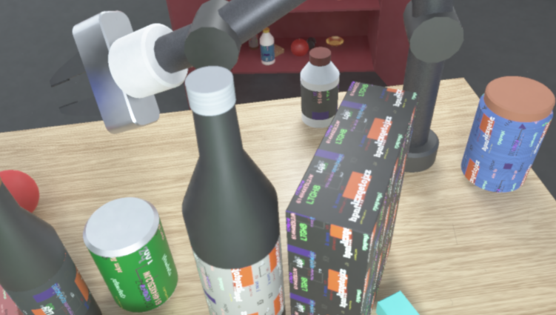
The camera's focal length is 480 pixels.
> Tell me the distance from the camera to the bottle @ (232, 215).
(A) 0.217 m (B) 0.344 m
(B)
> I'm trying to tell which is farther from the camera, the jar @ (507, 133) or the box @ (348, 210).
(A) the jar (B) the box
(A)
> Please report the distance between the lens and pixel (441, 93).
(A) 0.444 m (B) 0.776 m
(B)
